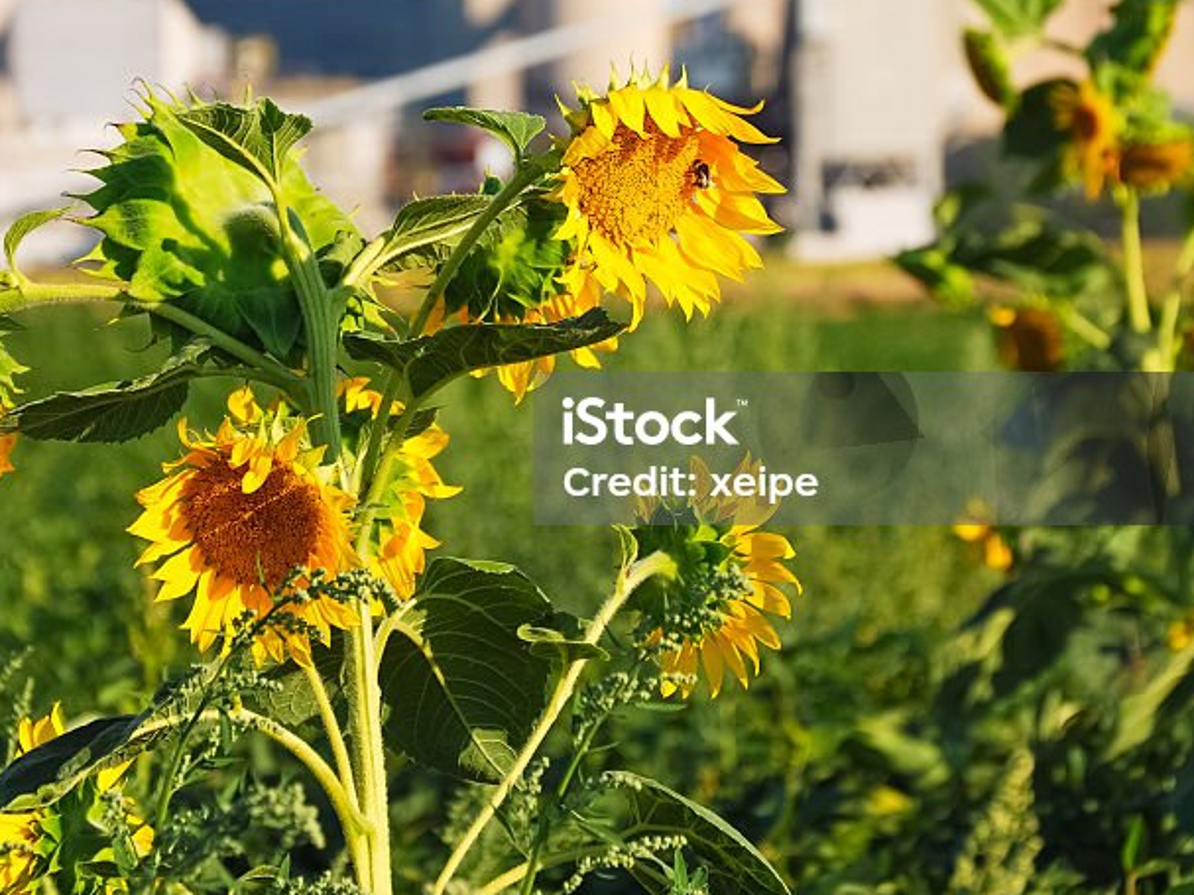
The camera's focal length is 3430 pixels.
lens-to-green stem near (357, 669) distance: 6.2 ft
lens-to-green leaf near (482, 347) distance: 6.1 ft
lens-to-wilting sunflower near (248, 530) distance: 6.2 ft
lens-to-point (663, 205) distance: 6.2 ft
